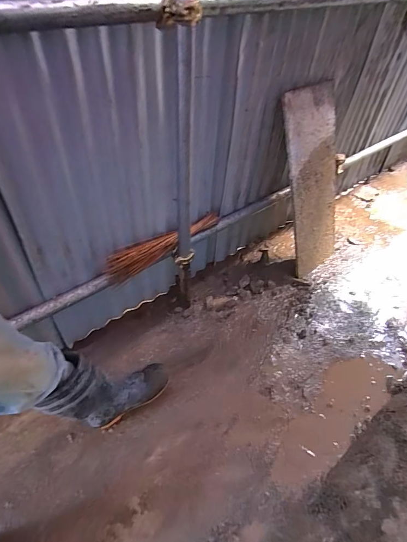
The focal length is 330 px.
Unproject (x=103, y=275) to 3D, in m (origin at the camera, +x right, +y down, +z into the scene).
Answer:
(-0.338, 0.014, 1.105)

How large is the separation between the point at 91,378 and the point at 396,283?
145.0 centimetres

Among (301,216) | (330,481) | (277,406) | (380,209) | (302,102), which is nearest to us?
(330,481)

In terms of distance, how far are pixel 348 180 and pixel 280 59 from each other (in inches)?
46.32

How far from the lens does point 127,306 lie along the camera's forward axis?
4.593ft

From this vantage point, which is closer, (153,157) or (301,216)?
(153,157)

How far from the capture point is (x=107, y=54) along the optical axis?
0.763 metres

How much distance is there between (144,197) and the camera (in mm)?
1115

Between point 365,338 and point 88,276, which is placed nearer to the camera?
point 88,276

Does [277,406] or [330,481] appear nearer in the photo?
[330,481]

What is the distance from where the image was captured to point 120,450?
3.344 ft

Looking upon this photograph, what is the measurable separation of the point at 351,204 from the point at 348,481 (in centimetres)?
160.2

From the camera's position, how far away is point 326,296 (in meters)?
1.514

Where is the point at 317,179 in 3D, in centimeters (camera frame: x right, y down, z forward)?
(49.7, -39.9, 144.5)

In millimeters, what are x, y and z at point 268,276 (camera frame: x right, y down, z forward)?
(312, 25, 1591)

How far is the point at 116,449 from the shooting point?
1022 mm

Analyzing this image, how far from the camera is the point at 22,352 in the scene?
24.82 inches

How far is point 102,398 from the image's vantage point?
3.018ft

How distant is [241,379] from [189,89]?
3.149 feet

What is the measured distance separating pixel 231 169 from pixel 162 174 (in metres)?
0.319

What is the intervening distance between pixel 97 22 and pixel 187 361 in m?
1.030

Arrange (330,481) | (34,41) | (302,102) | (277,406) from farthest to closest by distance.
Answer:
(302,102), (277,406), (330,481), (34,41)

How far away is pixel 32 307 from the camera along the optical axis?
101.8cm
